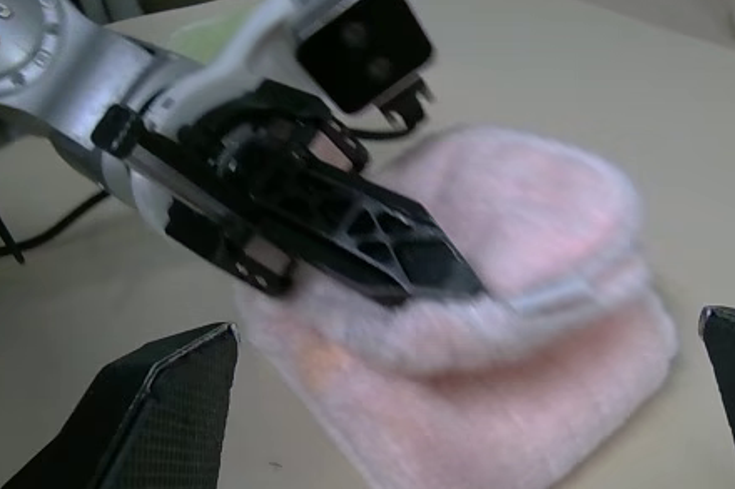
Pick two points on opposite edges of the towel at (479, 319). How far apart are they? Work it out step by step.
Physical span ≈ 13.7 cm
Opposite edges: (335, 442), (633, 190)
Span in the image = sqrt((633 - 335)^2 + (442 - 190)^2) = 390 px
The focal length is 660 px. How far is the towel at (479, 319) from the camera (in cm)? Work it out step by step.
Distance from the camera = focal length * physical span / span in the image = 660 * 13.7 / 390 = 23.2 cm
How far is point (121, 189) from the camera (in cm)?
23.6
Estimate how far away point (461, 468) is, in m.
0.221
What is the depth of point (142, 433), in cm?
6.7
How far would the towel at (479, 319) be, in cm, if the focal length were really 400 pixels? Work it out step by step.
Distance from the camera = focal length * physical span / span in the image = 400 * 13.7 / 390 = 14.1 cm
